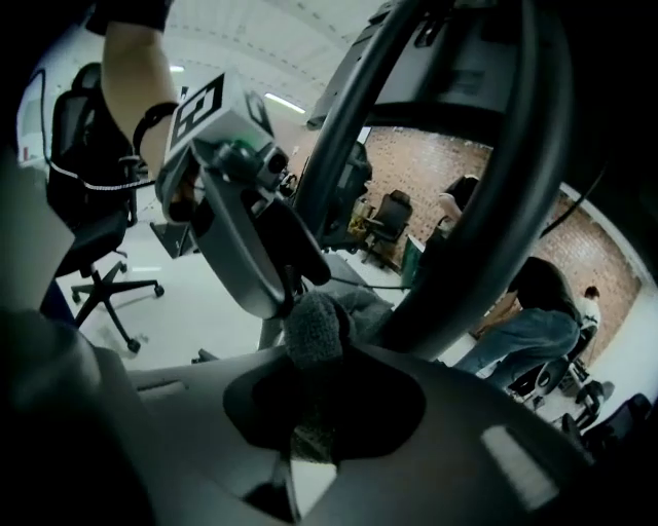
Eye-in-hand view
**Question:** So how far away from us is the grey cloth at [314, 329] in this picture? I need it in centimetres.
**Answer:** 7.7 cm.

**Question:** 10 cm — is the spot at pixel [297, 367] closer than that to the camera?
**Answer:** Yes.

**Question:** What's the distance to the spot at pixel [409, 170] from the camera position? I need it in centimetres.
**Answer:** 233.1 cm.

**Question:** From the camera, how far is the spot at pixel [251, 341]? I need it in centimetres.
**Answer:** 72.8 cm.

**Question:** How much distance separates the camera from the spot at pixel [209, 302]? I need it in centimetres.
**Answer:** 80.2 cm.

